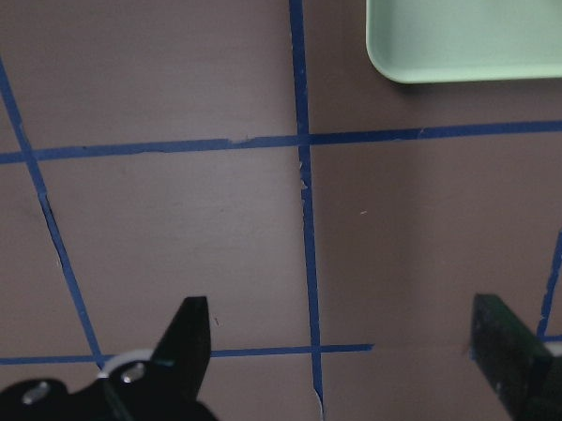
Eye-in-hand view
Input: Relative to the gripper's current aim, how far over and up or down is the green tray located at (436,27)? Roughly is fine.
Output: 3 inches to the right, 5 inches up
